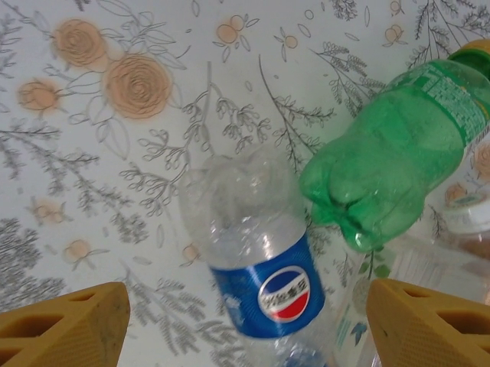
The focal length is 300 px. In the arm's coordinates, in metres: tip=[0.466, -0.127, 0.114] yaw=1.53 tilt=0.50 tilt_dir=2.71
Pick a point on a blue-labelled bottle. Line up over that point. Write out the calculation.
Blue-labelled bottle: pixel (256, 259)
Where the gripper would land: (227, 262)
Offset right in the picture ≈ 0.012 m
Offset up in the picture ≈ 0.001 m
Picture right, in the arm's axes = (cos(yaw), sin(yaw)) = (cos(1.53), sin(1.53)) = (0.041, 0.999)
Picture up, in the arm's axes = (-sin(yaw), cos(yaw)) = (-0.999, 0.041)
Move = offset right × picture right + offset up × picture up = 0.012 × (0.041, 0.999) + 0.001 × (-0.999, 0.041) = (-0.001, 0.012) m
Goal = tip + move = (0.466, -0.127) + (-0.001, 0.012) = (0.465, -0.115) m
Distance to move = √((-0.001)² + 0.012²) = 0.012 m
Lined up to begin with (within 0.02 m)? 0.012 < 0.02, so yes
